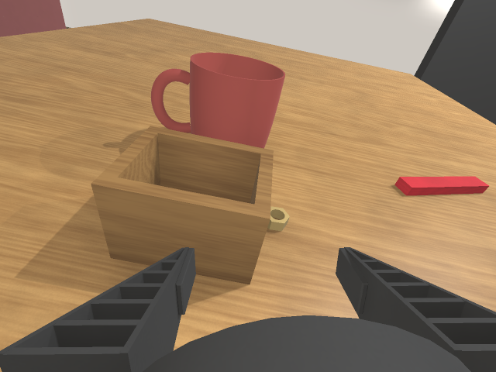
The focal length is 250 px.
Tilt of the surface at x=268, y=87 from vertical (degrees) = 0
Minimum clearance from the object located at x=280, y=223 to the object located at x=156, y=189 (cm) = 0.4
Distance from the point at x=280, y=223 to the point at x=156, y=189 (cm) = 9.4
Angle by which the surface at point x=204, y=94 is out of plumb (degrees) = 1
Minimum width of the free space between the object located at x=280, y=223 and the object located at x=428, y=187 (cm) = 14.2
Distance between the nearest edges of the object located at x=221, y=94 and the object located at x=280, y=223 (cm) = 6.4
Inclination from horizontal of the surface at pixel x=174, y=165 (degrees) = 90
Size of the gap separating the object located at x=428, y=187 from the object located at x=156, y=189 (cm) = 15.9
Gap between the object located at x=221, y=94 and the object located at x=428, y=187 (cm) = 14.0
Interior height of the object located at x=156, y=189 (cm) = 4.6
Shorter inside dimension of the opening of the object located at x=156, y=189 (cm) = 4.9
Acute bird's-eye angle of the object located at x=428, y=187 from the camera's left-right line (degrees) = 14
